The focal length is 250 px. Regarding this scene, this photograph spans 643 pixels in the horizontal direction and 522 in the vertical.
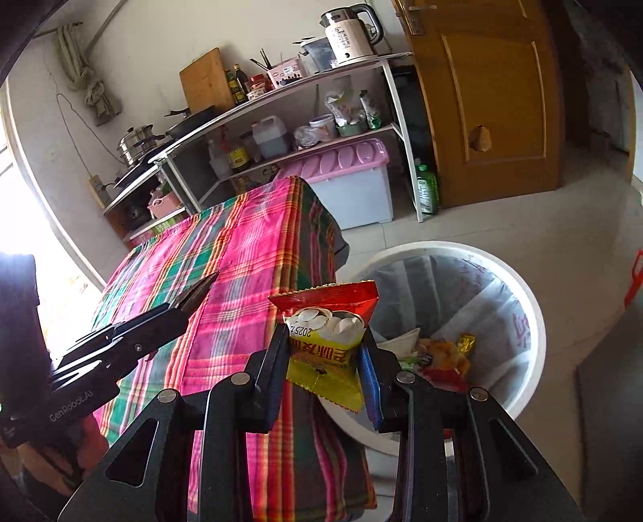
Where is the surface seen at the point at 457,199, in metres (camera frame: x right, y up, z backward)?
(0.646, 0.335, -1.006)

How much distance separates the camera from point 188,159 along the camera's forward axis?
105.9 centimetres

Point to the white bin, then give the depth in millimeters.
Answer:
(520,284), 199 millimeters

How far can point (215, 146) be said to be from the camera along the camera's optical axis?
1.135 m

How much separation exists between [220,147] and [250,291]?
1.196 meters

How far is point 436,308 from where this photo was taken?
0.332 meters

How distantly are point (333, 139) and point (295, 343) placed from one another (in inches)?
46.95

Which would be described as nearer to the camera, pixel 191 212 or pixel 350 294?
pixel 350 294

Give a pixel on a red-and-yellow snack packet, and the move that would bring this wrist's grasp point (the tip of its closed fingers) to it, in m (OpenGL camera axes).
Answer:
[327,345], offset (0.002, 0.004, 0.027)

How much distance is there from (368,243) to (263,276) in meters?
0.842

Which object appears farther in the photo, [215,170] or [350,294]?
[215,170]

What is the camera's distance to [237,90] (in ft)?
3.292

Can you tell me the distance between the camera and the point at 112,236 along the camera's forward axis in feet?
3.881

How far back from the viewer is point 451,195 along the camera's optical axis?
99.7 centimetres

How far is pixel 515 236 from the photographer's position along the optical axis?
2.595ft

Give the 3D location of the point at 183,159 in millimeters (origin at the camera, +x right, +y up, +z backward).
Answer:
(-689, 562, -1022)

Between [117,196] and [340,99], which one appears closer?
[340,99]

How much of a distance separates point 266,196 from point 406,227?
2.513ft

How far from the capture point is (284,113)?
1.128m
